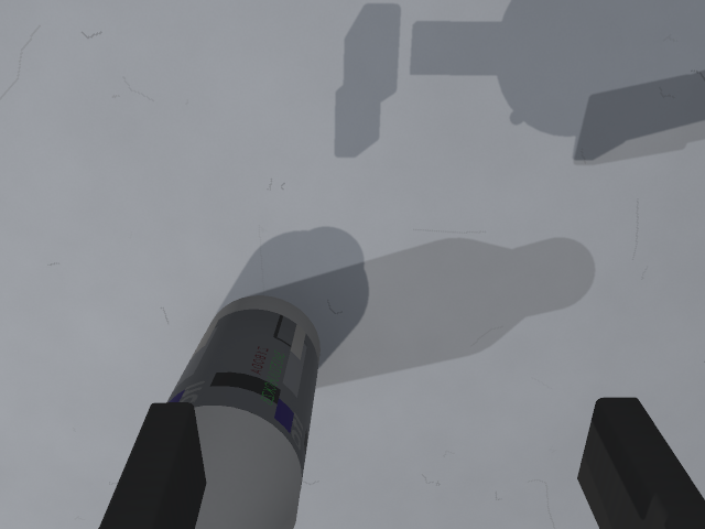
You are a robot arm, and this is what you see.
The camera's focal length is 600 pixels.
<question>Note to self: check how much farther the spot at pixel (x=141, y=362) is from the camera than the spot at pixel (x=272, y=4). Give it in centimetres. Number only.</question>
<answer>5.6</answer>
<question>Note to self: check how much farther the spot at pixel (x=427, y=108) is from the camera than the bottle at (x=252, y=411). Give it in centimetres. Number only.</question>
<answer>5.0</answer>
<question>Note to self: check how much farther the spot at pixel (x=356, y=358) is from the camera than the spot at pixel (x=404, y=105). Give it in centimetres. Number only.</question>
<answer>4.1</answer>
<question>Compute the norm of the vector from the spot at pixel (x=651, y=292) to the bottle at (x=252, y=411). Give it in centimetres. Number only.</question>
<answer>18.5</answer>
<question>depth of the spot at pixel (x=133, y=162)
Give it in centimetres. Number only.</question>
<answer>24.9</answer>
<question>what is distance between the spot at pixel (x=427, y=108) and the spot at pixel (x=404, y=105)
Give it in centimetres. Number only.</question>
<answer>0.9</answer>
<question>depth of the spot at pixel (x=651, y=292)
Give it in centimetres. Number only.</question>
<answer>26.5</answer>
